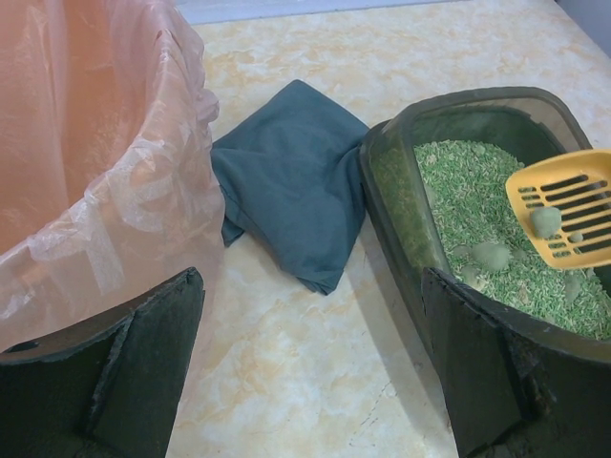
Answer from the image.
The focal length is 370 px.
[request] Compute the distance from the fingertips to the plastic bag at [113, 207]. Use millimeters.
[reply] 79
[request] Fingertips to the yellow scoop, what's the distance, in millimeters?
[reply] 312
